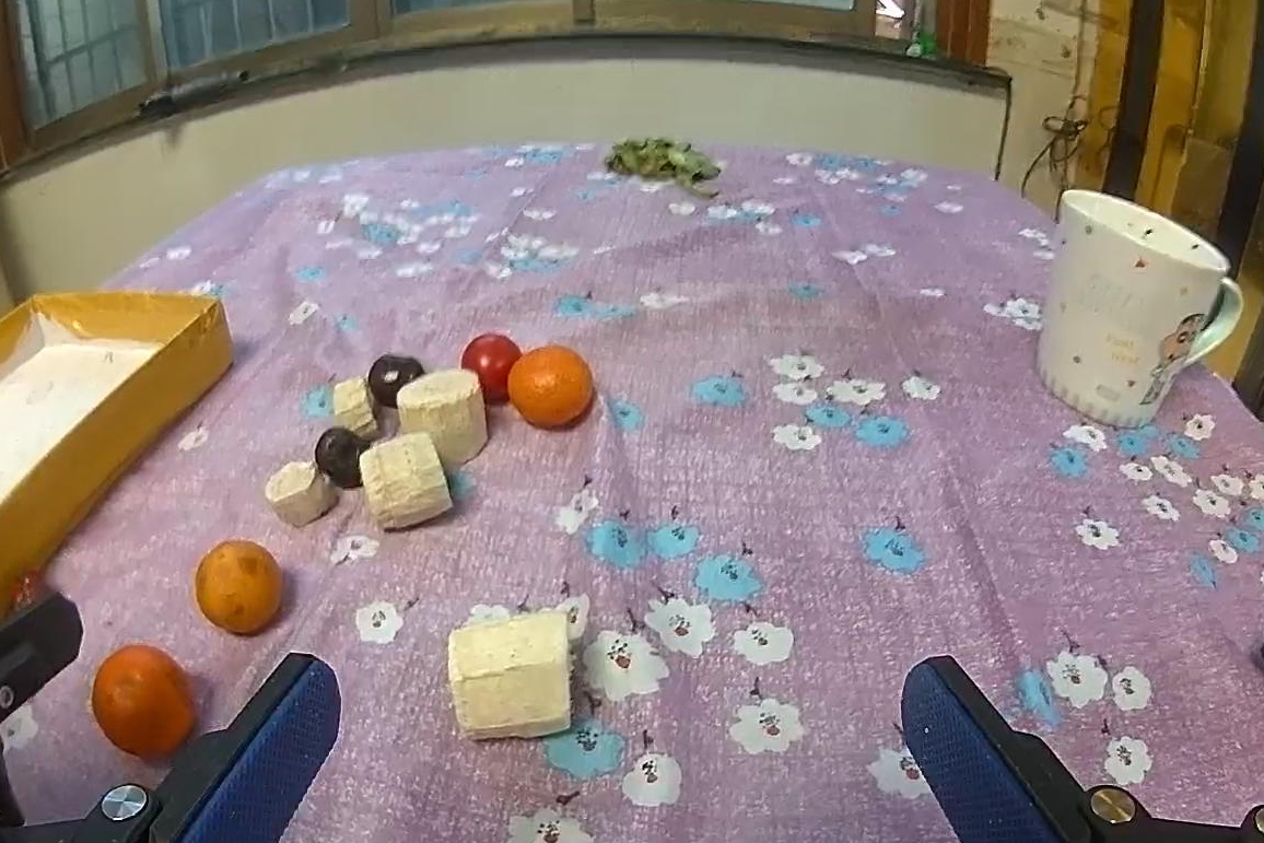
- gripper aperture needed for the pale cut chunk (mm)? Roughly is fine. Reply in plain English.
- It measures about 33 mm.
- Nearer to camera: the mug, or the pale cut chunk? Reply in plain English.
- The pale cut chunk sits closer.
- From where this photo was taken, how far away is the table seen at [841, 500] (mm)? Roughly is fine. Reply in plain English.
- The table sits about 248 mm away.
